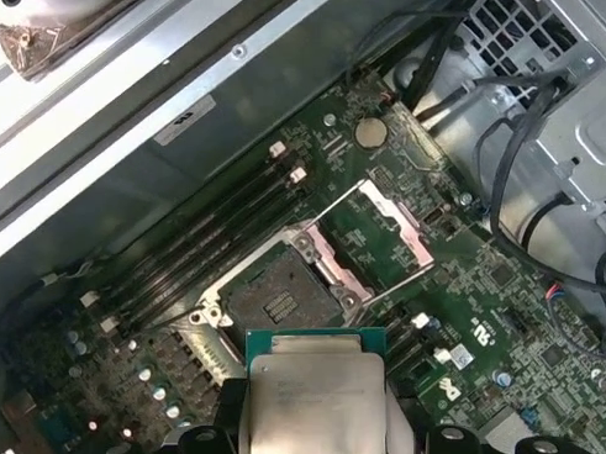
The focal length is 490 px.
Could you work out the distance between the cpu cover at [378, 232] and the spot at pixel [167, 334]?
a) 148mm
b) 445mm
c) 86mm
d) 257mm
-> a
The green motherboard at [478, 304] is how far from the camera?
a) 313mm
b) 195mm
-> a
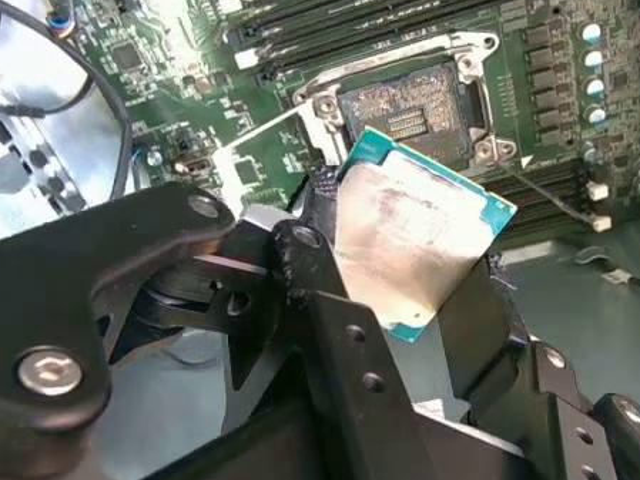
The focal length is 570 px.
Could you work out the distance between the cpu at [415, 245] and the spot at pixel [52, 184]?
a) 265mm
b) 113mm
c) 406mm
d) 173mm
-> a
The cpu at [415, 245] is how far from the camera?
a) 145mm
b) 387mm
c) 237mm
d) 88mm
-> a
